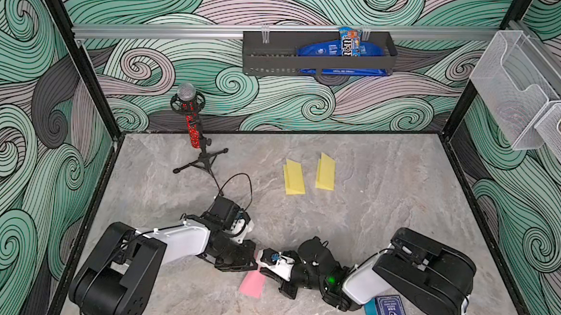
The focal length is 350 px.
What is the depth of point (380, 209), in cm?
103.8
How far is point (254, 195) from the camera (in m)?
1.07
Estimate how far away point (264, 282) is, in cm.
88.7
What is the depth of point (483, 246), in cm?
95.9
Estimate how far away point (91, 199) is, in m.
1.12
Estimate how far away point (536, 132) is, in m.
0.75
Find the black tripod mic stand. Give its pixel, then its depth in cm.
(192, 102), 97.9 cm
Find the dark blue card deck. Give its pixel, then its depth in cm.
(391, 312), 82.3 cm
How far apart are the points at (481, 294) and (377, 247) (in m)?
0.27
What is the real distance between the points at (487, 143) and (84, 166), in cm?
124.2
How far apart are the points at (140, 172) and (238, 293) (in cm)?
51.2
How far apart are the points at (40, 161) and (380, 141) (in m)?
1.02
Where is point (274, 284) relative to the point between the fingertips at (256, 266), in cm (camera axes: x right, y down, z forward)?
4.6, 3.8, -2.7
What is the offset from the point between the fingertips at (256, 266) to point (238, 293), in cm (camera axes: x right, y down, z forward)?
-4.3, 5.4, -4.1
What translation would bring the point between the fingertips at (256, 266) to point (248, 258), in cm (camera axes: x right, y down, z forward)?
-1.4, -4.9, -9.4
